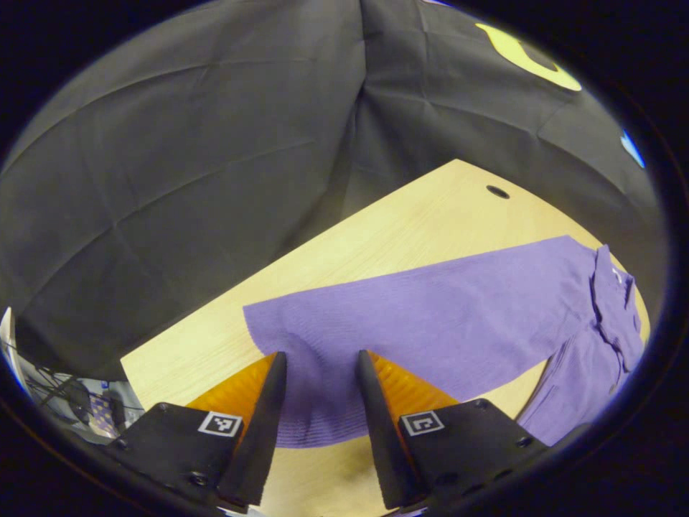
Roughly how far is the spot at (275, 185) from the spot at (384, 403) in the actual scene? Answer in centimetres.
74.9 cm.
Looking at this photo, is the spot at (130, 250) or the spot at (384, 403) farther from where the picture was taken?
The spot at (130, 250).
Which is more close to camera, the spot at (205, 286) or the spot at (339, 205)?
The spot at (205, 286).
how far the spot at (273, 192) from the spot at (205, 286)
Answer in centimetres.
42.7 cm.
Who is nearer to the camera, the spot at (459, 361) or the spot at (273, 192)?
The spot at (459, 361).
Based on this photo, what's the distance between the spot at (459, 361) and the spot at (339, 205)? Answer in centimetres.
94.3 cm.
distance camera the spot at (275, 185)
Answer in centimetres.
70.0 cm.
